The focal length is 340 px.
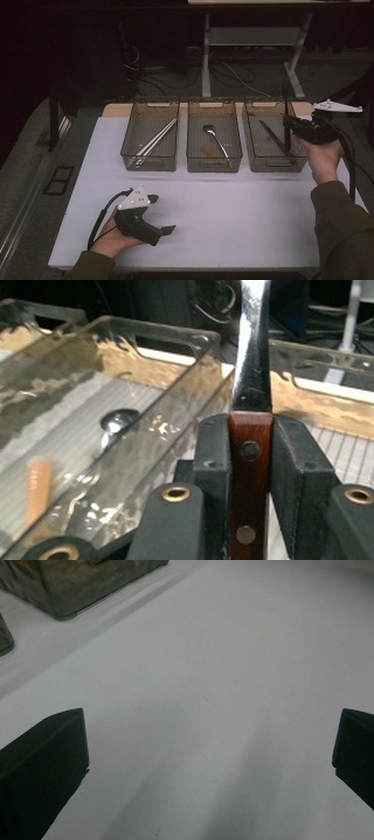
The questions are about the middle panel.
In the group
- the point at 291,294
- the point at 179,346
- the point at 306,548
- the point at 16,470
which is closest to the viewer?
the point at 306,548

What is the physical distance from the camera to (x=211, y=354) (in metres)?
0.313

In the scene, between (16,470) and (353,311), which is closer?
(16,470)

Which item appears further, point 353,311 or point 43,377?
point 353,311

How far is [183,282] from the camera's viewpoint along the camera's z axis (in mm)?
1327

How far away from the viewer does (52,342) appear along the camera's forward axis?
0.377m

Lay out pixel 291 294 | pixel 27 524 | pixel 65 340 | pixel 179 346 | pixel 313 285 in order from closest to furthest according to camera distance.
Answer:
pixel 27 524, pixel 179 346, pixel 65 340, pixel 291 294, pixel 313 285

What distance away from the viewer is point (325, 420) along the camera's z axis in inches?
12.04

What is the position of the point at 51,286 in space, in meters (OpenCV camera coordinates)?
(-0.528, -0.524, 1.353)

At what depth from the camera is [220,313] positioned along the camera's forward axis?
5.134 feet

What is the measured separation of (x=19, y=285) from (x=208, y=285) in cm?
72.5

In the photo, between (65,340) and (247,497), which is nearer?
(247,497)

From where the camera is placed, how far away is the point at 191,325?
1.441 meters

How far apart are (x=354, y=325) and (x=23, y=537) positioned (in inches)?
61.97

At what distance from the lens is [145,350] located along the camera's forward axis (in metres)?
0.392

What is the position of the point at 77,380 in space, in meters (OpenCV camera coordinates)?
(-0.122, -0.044, 0.388)

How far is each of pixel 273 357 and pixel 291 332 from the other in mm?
1294

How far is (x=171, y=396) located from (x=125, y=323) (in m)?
0.151

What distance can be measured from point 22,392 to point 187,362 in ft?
0.564

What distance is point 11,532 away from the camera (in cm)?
28.0

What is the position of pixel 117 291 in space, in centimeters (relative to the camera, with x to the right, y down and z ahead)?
(-29.9, -56.3, 148.7)

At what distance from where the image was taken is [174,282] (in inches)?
53.02

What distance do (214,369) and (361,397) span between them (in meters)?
0.137
